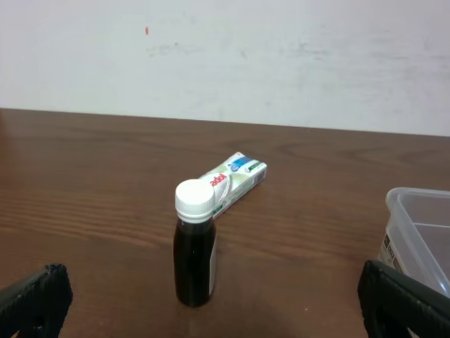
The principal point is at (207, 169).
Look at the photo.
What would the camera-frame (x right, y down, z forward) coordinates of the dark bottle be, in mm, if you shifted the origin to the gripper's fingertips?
(-7, 12, 139)
